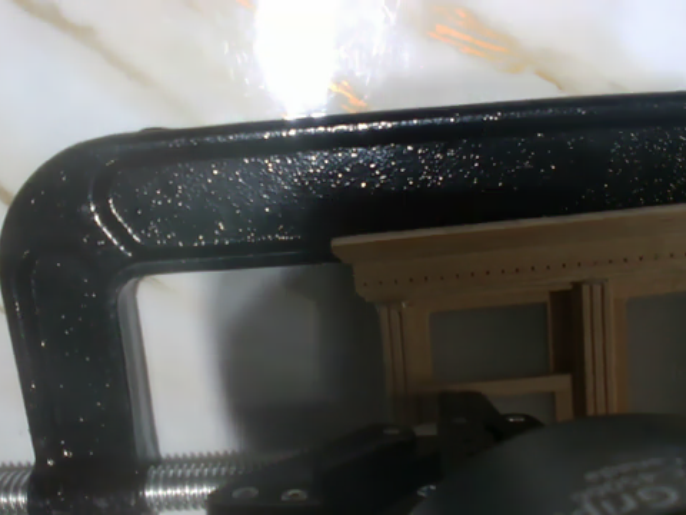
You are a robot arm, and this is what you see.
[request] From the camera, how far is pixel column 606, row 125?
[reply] From where the picture was taken, pixel column 606, row 125 is about 0.204 m away.
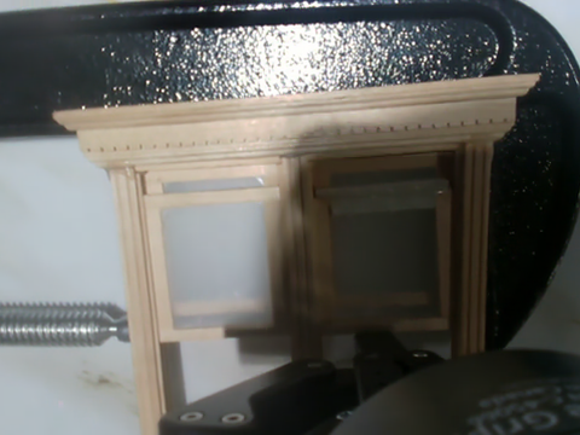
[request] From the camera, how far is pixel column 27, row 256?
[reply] From where the picture was taken, pixel column 27, row 256 is about 0.233 m away.
